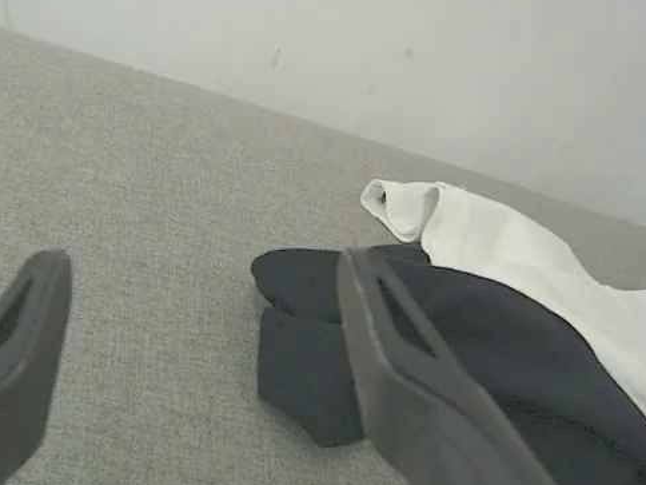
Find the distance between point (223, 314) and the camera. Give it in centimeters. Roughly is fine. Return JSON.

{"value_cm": 27}

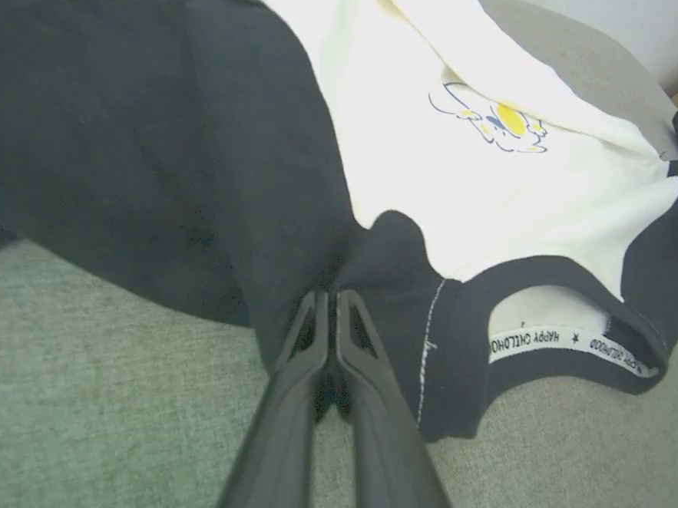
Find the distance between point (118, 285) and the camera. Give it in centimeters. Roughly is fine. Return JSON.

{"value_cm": 12}

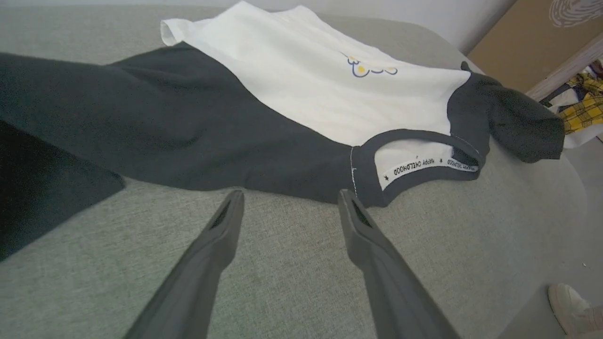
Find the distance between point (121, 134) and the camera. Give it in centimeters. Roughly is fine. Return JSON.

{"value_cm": 15}

